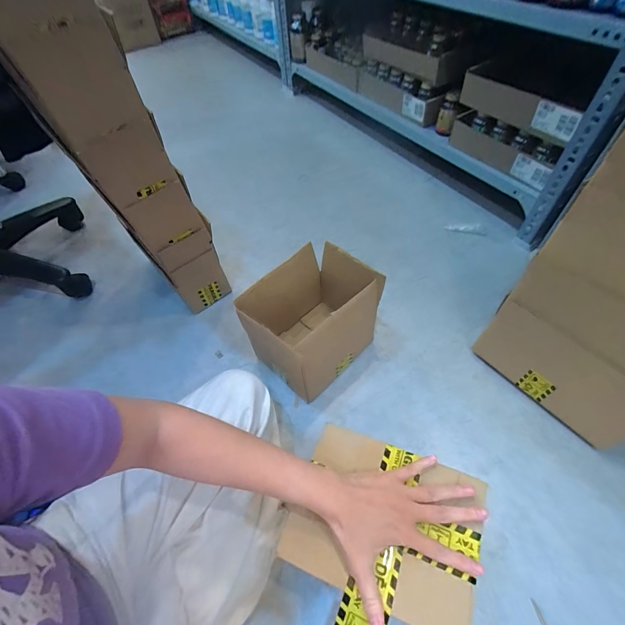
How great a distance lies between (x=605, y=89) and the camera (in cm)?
56.6

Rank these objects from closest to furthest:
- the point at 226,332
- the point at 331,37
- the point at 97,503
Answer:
the point at 97,503, the point at 226,332, the point at 331,37

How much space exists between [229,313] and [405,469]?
0.499 meters

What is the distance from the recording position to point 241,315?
542 mm

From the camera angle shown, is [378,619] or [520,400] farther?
[520,400]

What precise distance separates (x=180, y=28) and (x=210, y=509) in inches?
73.17

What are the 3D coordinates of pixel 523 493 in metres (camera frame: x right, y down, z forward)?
(0.333, 0.286, 0.525)

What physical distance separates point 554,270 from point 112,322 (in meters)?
0.855

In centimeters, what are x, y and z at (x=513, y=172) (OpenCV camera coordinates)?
(47.3, -33.1, 78.4)

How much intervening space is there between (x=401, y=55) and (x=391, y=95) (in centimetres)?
11.9

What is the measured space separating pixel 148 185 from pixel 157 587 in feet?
1.744

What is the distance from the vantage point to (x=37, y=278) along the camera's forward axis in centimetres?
75.3

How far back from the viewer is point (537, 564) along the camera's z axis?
0.478m

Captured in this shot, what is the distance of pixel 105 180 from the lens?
0.443 m

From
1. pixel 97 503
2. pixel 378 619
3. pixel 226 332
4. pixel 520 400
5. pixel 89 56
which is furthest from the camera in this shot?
pixel 226 332

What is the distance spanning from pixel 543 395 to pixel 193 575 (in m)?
0.603

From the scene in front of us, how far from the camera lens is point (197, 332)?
2.354ft

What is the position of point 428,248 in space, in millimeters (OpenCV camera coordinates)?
(300, -166, 861)

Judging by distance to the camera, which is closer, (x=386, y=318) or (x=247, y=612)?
(x=247, y=612)

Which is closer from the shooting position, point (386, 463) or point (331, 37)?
point (386, 463)

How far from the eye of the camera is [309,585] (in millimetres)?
480

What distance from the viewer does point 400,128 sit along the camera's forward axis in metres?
1.112

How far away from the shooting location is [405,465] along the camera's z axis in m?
0.400
